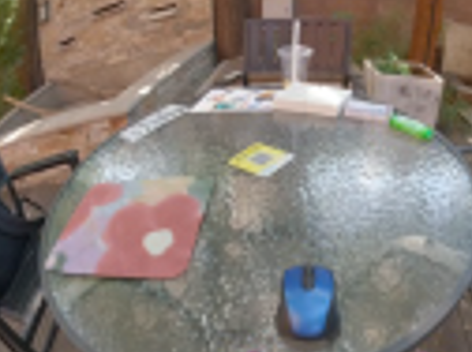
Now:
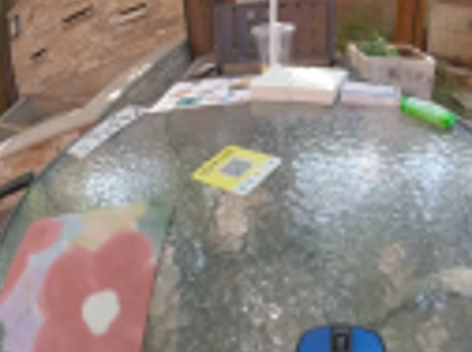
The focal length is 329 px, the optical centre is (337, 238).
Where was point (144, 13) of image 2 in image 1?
[174, 13]
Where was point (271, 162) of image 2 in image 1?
[287, 156]
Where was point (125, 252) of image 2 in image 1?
[178, 207]
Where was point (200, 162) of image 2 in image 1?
[234, 153]
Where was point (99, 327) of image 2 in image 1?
[156, 251]
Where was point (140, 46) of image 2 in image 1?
[168, 45]
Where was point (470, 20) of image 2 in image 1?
out of view
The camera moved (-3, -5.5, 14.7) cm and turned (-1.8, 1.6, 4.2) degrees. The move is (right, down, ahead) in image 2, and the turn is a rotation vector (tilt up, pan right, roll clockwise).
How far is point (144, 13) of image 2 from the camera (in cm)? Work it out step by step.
In image 1: (174, 13)
Lens distortion: too large to triangulate
Estimated depth ≈ 215.9 cm
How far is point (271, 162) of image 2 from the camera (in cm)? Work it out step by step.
In image 1: (287, 156)
Lens distortion: small
Corrected for the turn = (287, 156) rotated by (1.8, -1.6, -4.2) degrees = (271, 149)
Shift in y = 149 - 162 = -13 px
Pixels from centre = 149 - 238 = -89 px
Depth = (focal length · move down - pixels from centre · move ahead) / shift = (329 · (-5.5) - (-89) · 14.7) / (-13) = (-1809.5 - (-1308.3)) / (-13) = -501.2 / (-13) = 38.6 cm
